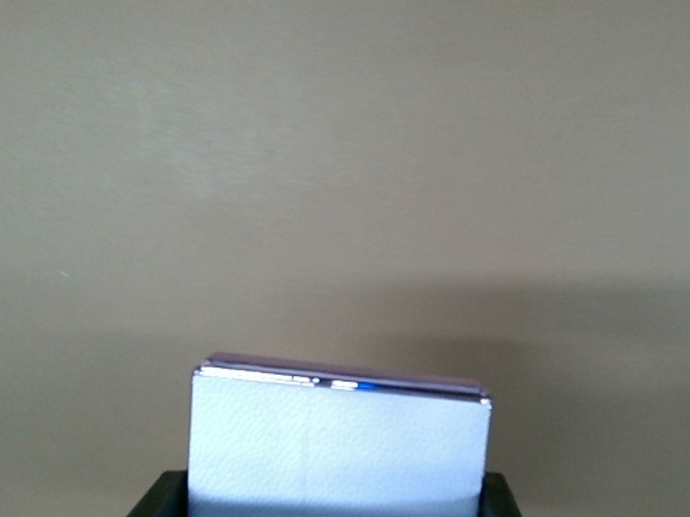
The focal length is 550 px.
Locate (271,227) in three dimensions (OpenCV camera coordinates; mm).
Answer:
(-39, -16, 297)

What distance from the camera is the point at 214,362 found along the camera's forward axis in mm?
140

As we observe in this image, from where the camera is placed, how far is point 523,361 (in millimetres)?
293

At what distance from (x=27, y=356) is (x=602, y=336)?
317 mm

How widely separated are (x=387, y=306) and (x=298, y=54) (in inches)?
5.44

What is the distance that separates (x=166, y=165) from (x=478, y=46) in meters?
0.173

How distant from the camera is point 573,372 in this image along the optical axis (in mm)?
291

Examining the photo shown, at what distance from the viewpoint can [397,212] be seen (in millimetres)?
292

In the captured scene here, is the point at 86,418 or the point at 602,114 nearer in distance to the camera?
the point at 602,114

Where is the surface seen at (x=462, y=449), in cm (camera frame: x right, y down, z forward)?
(2.9, 4.7, 13.1)

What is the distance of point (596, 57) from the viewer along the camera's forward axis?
278 mm

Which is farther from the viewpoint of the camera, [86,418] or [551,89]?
[86,418]

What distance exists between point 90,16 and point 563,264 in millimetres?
277

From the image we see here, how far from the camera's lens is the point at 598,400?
291mm

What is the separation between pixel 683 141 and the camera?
278mm

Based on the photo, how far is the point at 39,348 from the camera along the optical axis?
0.312 m

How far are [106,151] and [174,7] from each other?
82 millimetres

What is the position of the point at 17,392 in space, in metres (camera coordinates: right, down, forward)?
(-0.184, 0.076, 0.315)

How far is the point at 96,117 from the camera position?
0.984 ft

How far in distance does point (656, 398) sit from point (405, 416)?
22.5cm

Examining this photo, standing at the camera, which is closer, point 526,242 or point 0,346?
point 526,242
